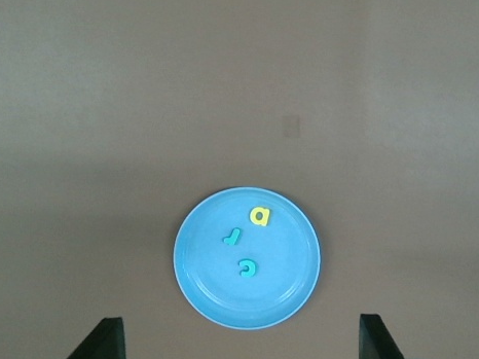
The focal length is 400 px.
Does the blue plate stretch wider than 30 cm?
no

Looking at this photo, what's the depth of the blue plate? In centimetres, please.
55.5 cm

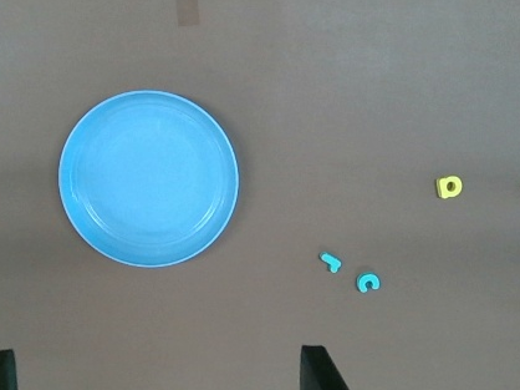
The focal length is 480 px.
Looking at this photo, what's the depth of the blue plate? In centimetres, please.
54.8 cm

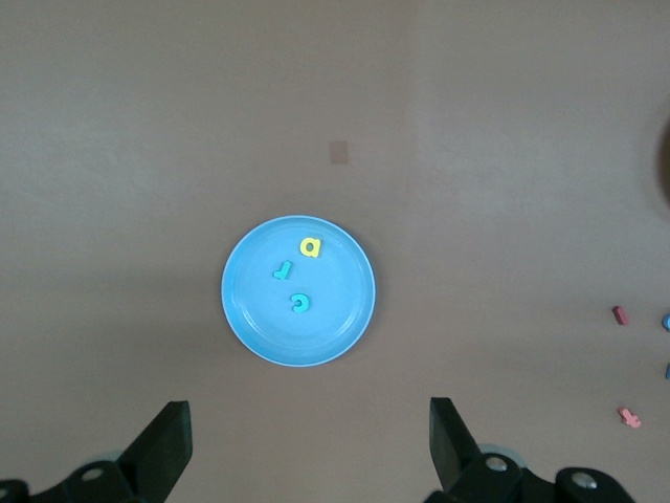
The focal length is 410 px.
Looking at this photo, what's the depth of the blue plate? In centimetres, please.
54.0 cm

